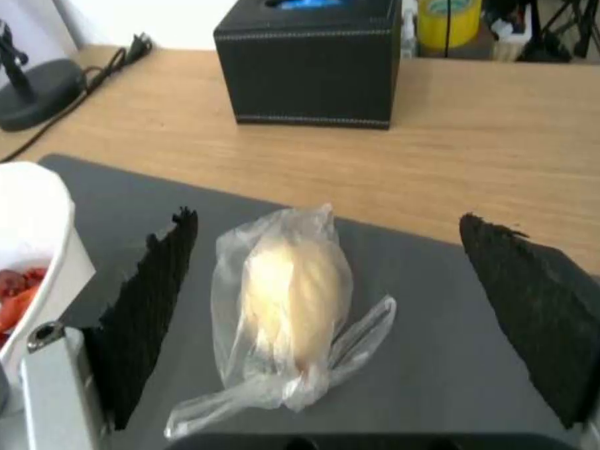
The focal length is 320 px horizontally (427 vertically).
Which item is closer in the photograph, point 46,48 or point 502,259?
point 502,259

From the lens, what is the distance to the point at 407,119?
0.374m

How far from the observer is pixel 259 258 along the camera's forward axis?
223 millimetres

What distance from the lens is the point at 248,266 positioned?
0.225m

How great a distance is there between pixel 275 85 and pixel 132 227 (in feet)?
0.663

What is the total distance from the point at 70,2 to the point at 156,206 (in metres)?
0.538

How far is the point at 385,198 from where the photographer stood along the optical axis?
31.7 centimetres

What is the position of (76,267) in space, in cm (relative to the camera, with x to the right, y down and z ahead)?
(-17.0, 2.4, 24.6)

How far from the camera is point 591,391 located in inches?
2.87

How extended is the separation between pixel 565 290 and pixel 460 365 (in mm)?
168

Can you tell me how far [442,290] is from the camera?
257mm

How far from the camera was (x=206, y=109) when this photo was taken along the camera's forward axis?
1.513 feet

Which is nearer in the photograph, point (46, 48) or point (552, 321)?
point (552, 321)

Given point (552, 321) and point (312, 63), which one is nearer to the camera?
point (552, 321)

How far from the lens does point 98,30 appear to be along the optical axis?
675 millimetres

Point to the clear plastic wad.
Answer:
(292, 314)

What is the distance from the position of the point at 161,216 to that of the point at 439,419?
30.5 centimetres

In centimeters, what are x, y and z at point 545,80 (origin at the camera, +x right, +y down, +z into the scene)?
(29.2, -12.9, 37.1)
